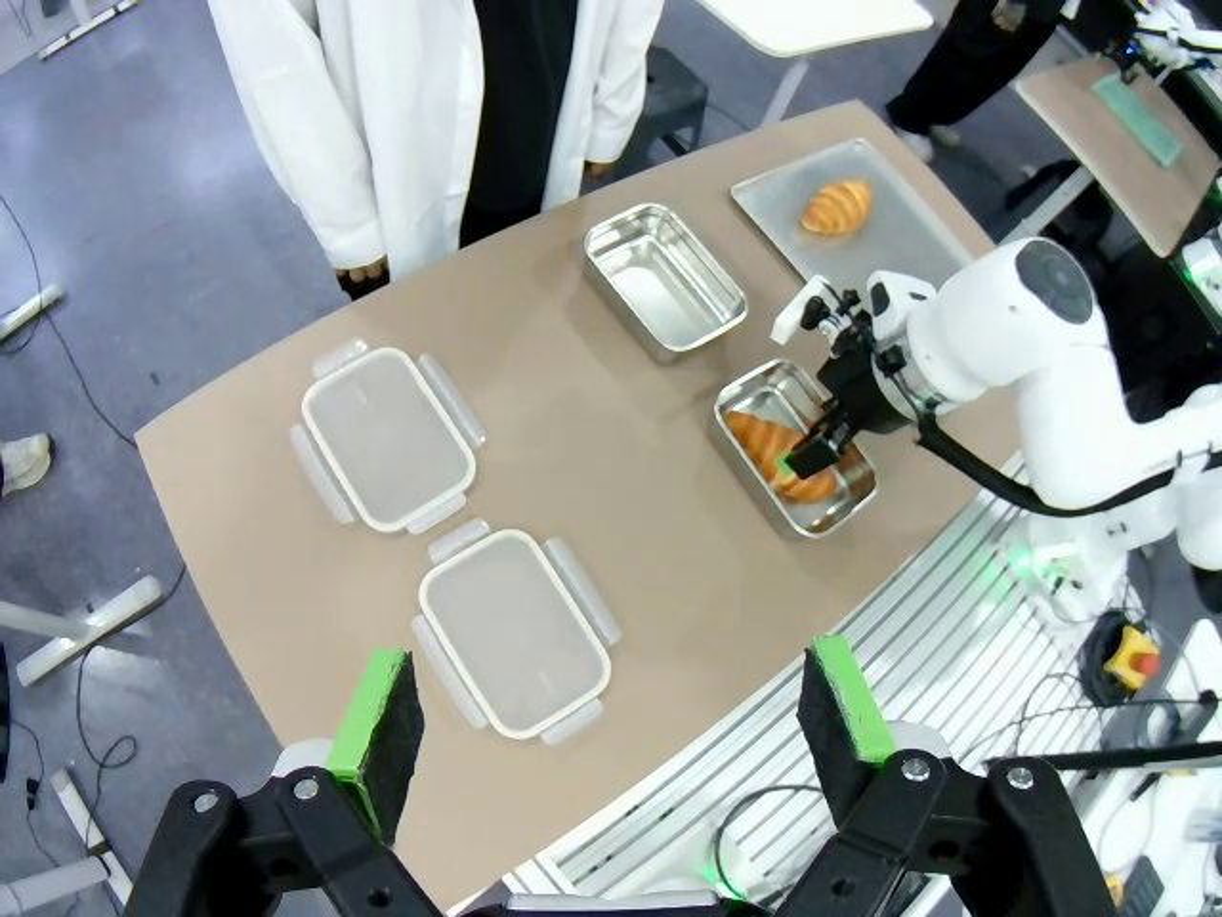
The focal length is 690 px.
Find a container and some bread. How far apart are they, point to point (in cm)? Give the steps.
Container: pixel (659, 277), depth: about 81.6 cm
Bread: pixel (766, 440), depth: about 72.9 cm
Difference in the image plane: about 22.7 cm
Depth difference = 81.6 - 72.9 = 8.7 cm
Distance = sqrt(difference in the image plane^2 + depth difference^2) = sqrt(22.7^2 + 8.7^2) = 24.3 cm
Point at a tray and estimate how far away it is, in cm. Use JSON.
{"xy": [905, 239], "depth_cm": 92.6}
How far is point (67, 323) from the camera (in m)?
1.483
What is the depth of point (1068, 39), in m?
2.236
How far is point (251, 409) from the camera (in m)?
0.677
